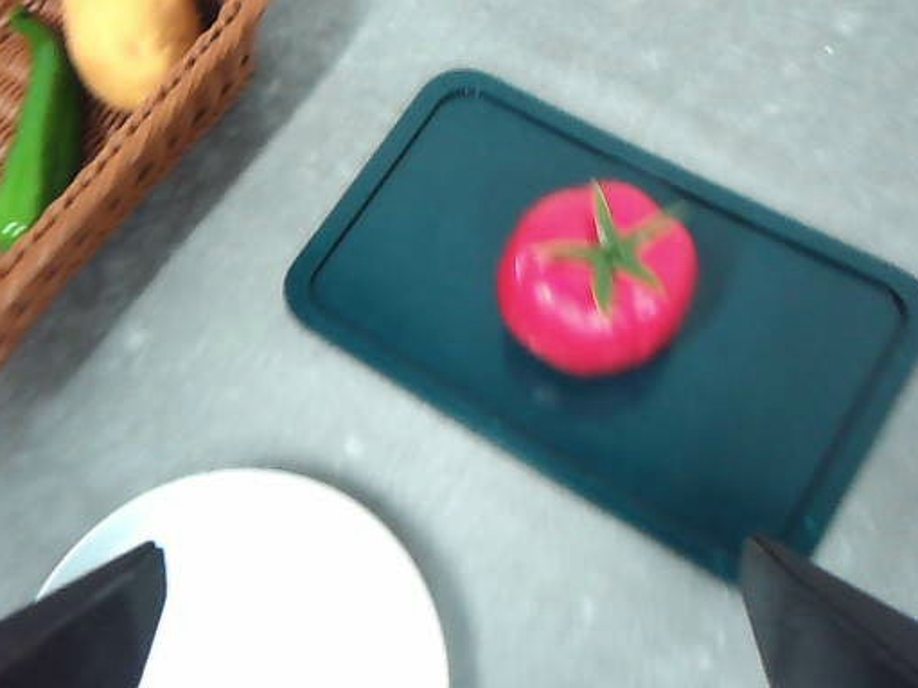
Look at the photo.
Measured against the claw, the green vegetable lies left.
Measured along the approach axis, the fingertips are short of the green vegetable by 29.9 centimeters.
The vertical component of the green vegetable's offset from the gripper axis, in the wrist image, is 3.3 centimeters up.
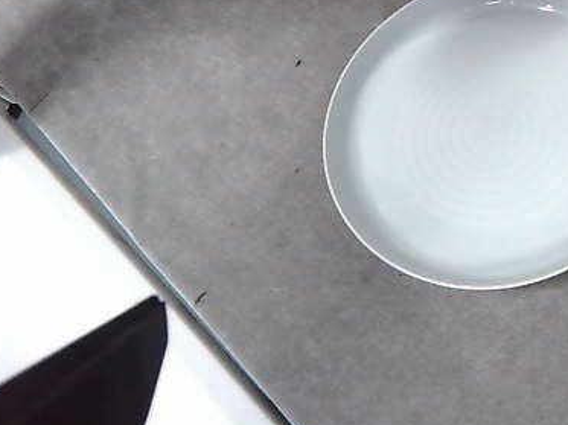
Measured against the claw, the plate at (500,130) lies right.
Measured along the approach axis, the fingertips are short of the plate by 24.8 centimeters.
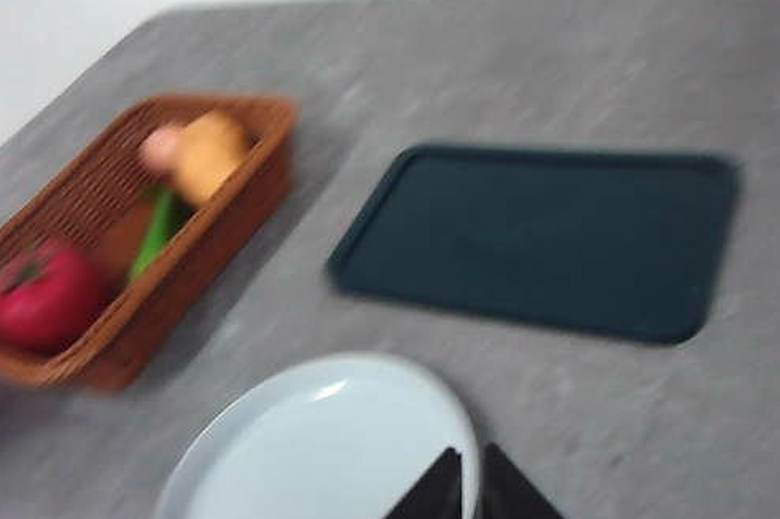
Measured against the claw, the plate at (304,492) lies left.
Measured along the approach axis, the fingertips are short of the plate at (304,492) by 23.3 centimeters.
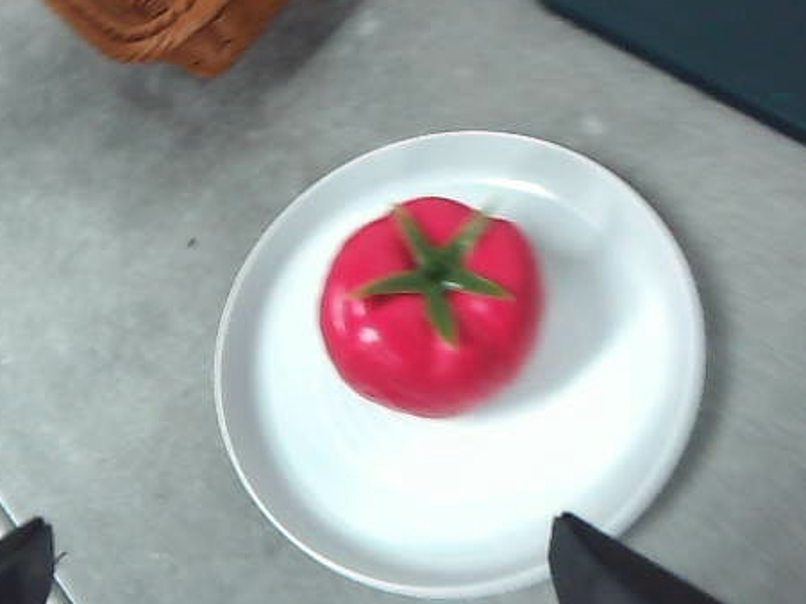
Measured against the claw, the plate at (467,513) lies right.
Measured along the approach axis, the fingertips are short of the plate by 15.3 centimeters.
